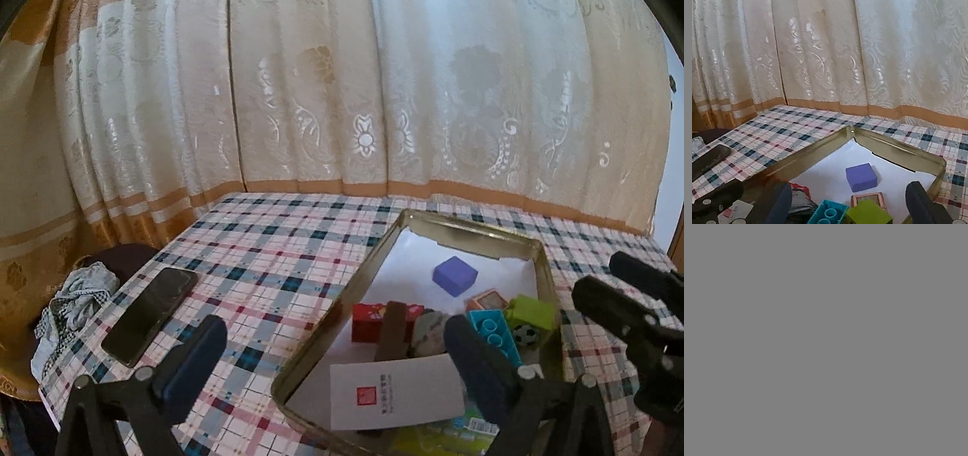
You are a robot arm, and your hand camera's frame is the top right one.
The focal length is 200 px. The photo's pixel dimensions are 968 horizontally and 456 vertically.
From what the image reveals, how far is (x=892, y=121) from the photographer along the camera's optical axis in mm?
477

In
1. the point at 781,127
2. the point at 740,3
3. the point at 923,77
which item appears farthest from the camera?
the point at 740,3

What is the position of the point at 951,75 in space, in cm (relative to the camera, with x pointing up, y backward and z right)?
(8.5, -35.3, 25.1)

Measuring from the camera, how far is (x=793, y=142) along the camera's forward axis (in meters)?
0.442

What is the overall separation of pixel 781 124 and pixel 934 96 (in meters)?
0.409

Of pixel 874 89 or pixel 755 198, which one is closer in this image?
pixel 755 198

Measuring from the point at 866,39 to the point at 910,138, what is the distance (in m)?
0.240

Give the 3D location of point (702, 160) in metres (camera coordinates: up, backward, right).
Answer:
(-0.109, -0.401, -0.316)

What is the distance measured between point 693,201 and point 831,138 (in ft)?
0.993

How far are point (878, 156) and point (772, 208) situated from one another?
11.33 inches

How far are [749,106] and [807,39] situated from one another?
434 mm

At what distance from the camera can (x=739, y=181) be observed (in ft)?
0.507

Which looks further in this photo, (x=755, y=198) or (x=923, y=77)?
(x=923, y=77)

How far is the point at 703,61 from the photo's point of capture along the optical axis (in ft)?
2.983

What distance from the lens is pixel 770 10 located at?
562mm

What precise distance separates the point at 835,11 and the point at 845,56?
118mm

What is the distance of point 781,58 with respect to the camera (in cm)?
62.0

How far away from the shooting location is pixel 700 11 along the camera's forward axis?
79.4cm

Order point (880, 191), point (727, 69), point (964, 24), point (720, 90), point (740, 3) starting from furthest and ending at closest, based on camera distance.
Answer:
1. point (720, 90)
2. point (727, 69)
3. point (740, 3)
4. point (964, 24)
5. point (880, 191)

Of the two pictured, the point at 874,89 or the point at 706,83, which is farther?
the point at 706,83

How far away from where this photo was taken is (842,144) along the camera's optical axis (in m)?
0.369

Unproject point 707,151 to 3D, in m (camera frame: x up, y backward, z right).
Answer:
(-0.093, -0.438, -0.323)

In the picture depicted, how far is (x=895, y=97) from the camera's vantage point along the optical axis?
462 millimetres
